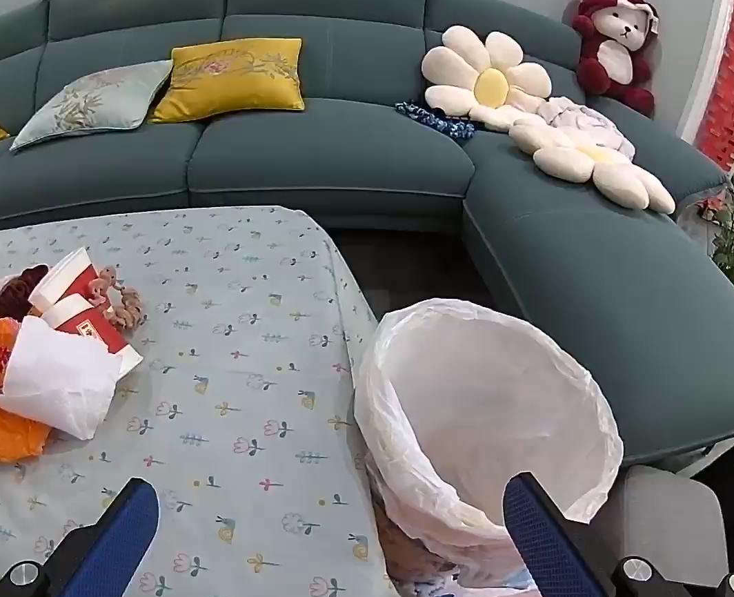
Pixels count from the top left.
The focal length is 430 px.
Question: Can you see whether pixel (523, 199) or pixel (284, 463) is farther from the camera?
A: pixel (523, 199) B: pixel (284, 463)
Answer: A

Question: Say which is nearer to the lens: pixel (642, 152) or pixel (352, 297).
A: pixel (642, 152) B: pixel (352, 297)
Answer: B

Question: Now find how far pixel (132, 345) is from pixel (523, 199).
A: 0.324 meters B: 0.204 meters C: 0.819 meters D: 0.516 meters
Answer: C

